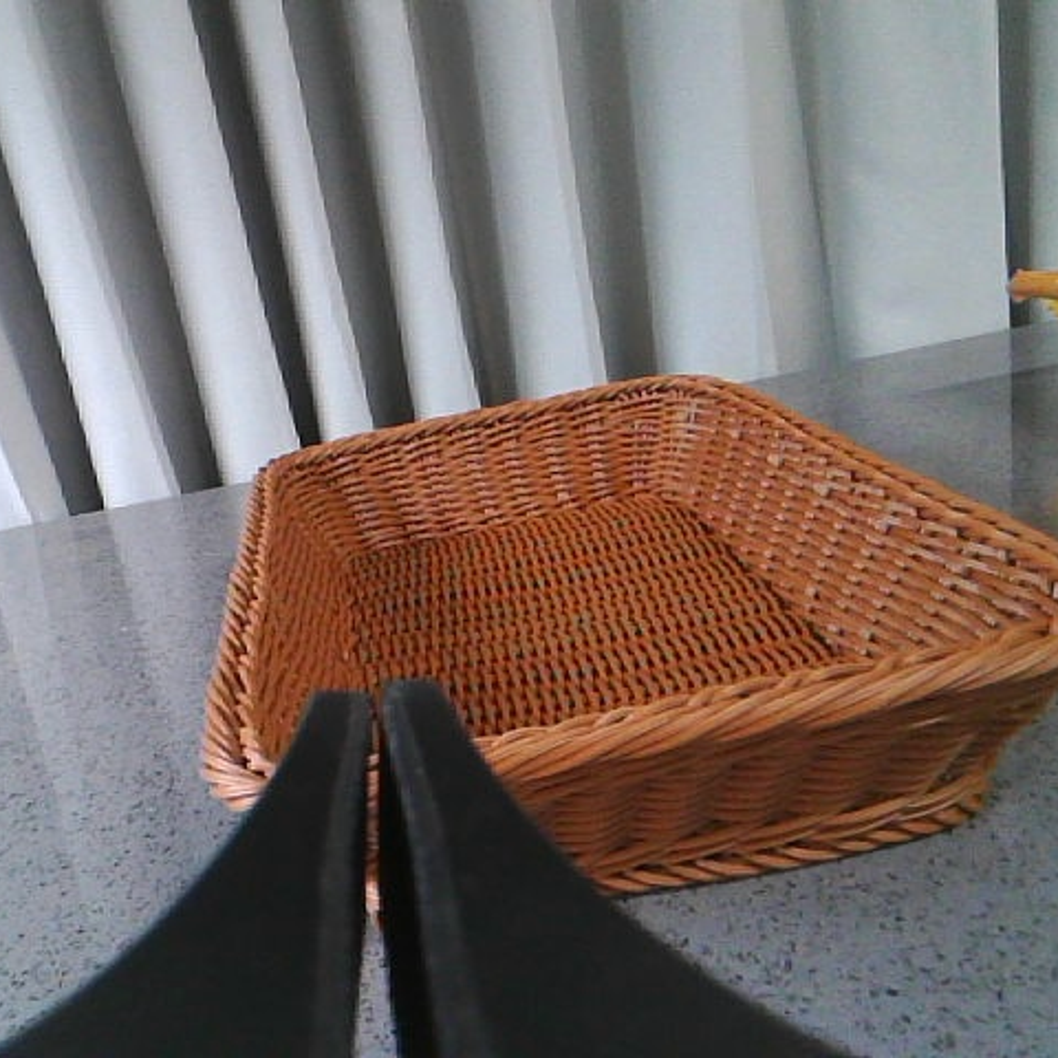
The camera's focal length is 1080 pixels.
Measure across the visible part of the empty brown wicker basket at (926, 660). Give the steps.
Real size ≈ 27.4 cm
Edges: (241, 541), (1032, 720)
Size in the image = sqrt((1032 - 241)^2 + (720 - 541)^2) = 811 px
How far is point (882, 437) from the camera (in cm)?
62.8
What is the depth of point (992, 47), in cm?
70.9
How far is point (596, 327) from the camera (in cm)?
77.7
